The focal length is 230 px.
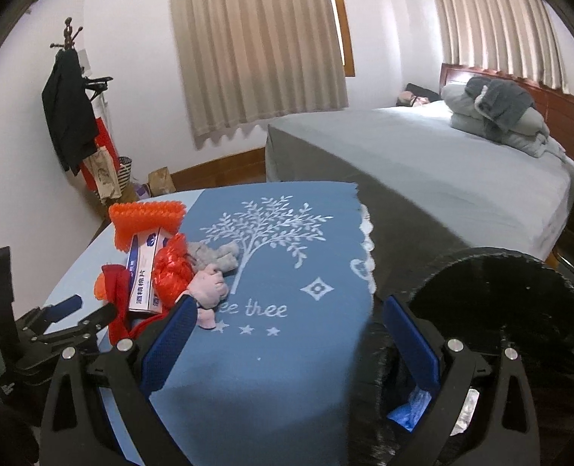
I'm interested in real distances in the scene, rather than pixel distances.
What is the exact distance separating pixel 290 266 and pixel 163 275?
0.147m

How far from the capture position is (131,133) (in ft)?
5.313

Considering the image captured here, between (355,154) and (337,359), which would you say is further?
(355,154)

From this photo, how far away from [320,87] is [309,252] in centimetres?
216.8

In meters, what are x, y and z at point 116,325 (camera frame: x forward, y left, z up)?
(0.193, 0.195, -0.104)

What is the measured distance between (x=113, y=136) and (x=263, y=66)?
1.520 m

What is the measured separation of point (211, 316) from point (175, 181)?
2.131 meters

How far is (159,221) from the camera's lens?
23.8 centimetres

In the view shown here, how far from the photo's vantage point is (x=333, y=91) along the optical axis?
6.376 feet

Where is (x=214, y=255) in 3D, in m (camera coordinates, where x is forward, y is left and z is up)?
(0.263, 0.086, -0.026)

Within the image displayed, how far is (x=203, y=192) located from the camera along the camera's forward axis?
0.498m

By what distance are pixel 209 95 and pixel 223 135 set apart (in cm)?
43.1

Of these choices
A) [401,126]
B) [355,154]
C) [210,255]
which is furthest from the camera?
[401,126]

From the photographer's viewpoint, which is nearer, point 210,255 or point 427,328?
point 427,328

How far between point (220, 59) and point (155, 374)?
7.118 ft

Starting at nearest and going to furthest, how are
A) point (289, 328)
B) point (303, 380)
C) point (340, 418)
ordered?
1. point (340, 418)
2. point (303, 380)
3. point (289, 328)

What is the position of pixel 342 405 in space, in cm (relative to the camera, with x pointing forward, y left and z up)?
(13.7, -4.2, -13.2)

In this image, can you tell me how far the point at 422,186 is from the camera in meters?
0.499

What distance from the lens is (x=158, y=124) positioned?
66.33 inches

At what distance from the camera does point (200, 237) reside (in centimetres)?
35.5

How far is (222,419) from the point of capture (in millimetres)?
137

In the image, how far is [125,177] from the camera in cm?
138.3

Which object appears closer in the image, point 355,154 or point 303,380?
point 303,380
